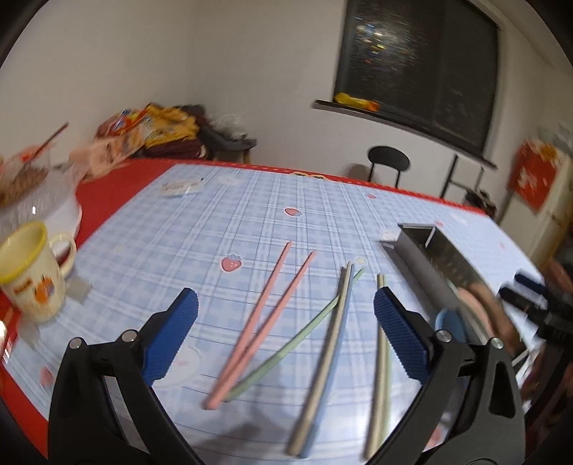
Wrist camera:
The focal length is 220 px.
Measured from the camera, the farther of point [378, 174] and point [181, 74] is point [378, 174].
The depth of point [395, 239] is 34.8cm.
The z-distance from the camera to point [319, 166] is 126.5cm.
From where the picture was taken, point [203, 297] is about 20.9cm away.
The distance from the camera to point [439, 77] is 95.8cm.
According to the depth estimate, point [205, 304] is 20.2cm from the camera.
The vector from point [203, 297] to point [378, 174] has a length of 126.3cm.
